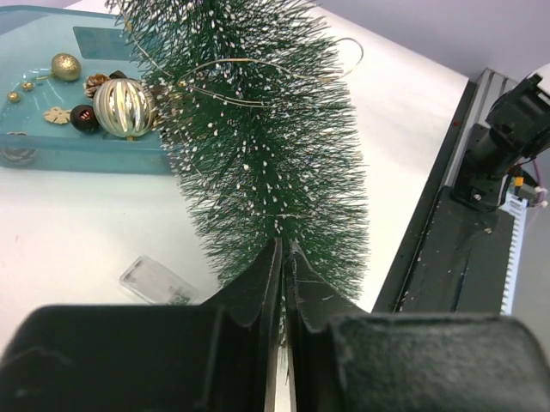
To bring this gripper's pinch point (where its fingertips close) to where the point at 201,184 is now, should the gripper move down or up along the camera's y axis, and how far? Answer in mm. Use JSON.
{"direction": "up", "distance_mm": 30}

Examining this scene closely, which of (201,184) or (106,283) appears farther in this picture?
(106,283)

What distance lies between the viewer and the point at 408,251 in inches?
17.74

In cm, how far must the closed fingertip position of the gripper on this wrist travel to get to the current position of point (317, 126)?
6.0

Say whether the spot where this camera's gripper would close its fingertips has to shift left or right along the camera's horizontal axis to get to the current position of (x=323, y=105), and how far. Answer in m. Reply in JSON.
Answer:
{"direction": "right", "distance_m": 0.020}

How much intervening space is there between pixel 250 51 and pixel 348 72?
1.760 ft

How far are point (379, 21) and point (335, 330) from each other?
884 millimetres

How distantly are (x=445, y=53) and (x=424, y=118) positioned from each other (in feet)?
0.845

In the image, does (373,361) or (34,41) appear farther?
(34,41)

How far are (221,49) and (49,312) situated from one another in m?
0.143

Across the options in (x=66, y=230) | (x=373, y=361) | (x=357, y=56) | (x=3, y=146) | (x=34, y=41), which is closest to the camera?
(x=373, y=361)

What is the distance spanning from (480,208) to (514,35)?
0.420 meters

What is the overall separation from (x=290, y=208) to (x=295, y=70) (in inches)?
2.49

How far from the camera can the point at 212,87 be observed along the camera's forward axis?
155mm

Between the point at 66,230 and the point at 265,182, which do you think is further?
the point at 66,230

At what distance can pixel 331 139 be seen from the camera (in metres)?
0.160

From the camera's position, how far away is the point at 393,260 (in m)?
0.439

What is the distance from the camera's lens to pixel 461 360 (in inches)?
1.19

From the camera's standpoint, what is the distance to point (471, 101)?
2.189 ft

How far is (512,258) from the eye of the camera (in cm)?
46.4

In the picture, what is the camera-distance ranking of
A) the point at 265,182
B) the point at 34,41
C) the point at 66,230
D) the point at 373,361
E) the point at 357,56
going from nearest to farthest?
the point at 373,361
the point at 265,182
the point at 66,230
the point at 34,41
the point at 357,56

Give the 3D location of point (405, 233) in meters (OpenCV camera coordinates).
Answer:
(0.174, 0.038, 0.464)

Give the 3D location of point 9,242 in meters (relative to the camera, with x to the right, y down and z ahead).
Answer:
(-0.298, 0.040, 0.366)

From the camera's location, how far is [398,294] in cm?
41.4

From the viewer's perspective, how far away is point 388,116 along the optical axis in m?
0.591

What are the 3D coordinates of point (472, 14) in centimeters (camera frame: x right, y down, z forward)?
(39.2, -39.2, 67.5)

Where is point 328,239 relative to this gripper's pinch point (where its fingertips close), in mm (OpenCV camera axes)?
(23, -3, 17)
